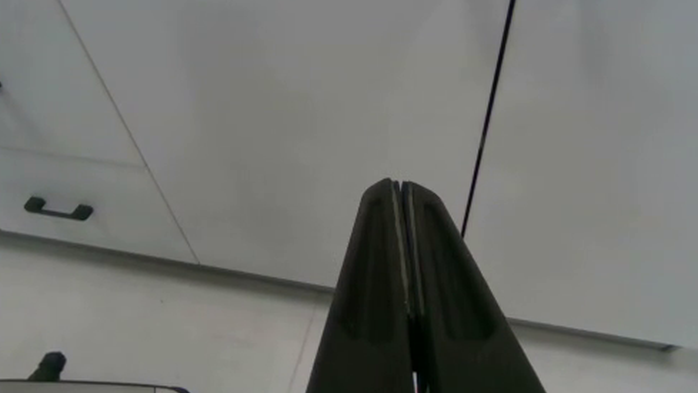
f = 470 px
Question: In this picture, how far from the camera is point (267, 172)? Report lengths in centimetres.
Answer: It's 55.8 centimetres away.

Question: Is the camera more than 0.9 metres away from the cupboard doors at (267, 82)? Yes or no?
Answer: no

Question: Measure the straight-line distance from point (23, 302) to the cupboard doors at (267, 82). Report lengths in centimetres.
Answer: The distance is about 69.8 centimetres.

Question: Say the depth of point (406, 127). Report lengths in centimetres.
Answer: Point (406, 127) sits about 46.9 centimetres away.

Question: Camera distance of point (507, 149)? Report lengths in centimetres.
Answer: 47.9 centimetres, roughly.

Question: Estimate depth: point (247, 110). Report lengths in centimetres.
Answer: 49.3 centimetres from the camera.

